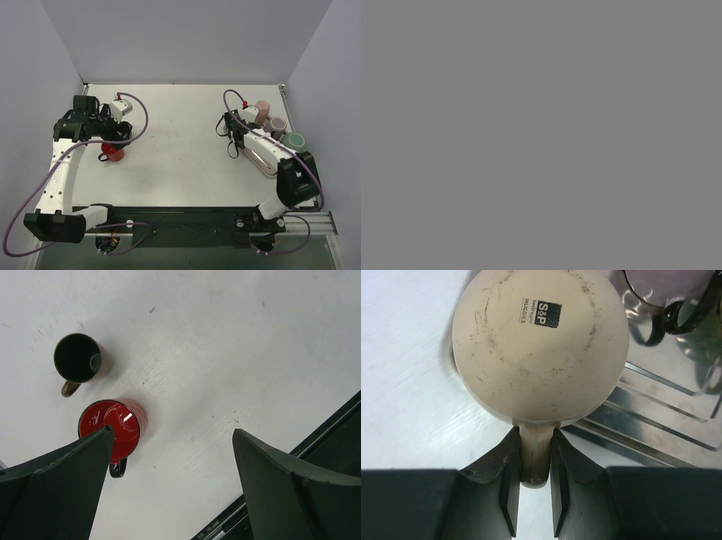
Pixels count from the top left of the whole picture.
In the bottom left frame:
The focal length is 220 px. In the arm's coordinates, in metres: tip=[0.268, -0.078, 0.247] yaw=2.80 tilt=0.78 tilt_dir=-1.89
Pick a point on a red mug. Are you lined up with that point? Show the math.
Red mug: at (125, 429)
Going straight down, the gripper lands at: (182, 403)
Gap right in the picture ≈ -0.100 m
Gap up in the picture ≈ -0.046 m
Picture right, in the arm's axes = (cos(yaw), sin(yaw)) = (cos(2.80), sin(2.80)) = (-0.942, 0.335)
Picture up, in the arm's axes = (-sin(yaw), cos(yaw)) = (-0.335, -0.942)
Move = gap right · picture right + gap up · picture up = -0.100 · (-0.942, 0.335) + (-0.046) · (-0.335, -0.942) = (0.110, 0.010) m
Goal = tip + move = (0.268, -0.078) + (0.110, 0.010) = (0.378, -0.068) m
Length of the move = √(0.110² + 0.010²) = 0.110 m
Lined up (within 0.02 m)? 0.110 ≥ 0.02, so no
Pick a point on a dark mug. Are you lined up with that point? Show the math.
Dark mug: at (78, 359)
Going straight down, the gripper lands at: (182, 403)
Gap right in the picture ≈ -0.157 m
Gap up in the picture ≈ 0.071 m
Picture right, in the arm's axes = (cos(yaw), sin(yaw)) = (cos(2.80), sin(2.80)) = (-0.942, 0.335)
Picture up, in the arm's axes = (-sin(yaw), cos(yaw)) = (-0.335, -0.942)
Move = gap right · picture right + gap up · picture up = -0.157 · (-0.942, 0.335) + 0.071 · (-0.335, -0.942) = (0.124, -0.119) m
Goal = tip + move = (0.268, -0.078) + (0.124, -0.119) = (0.392, -0.197) m
Length of the move = √(0.124² + (-0.119)²) = 0.172 m
Lined up (within 0.02 m)? 0.172 ≥ 0.02, so no
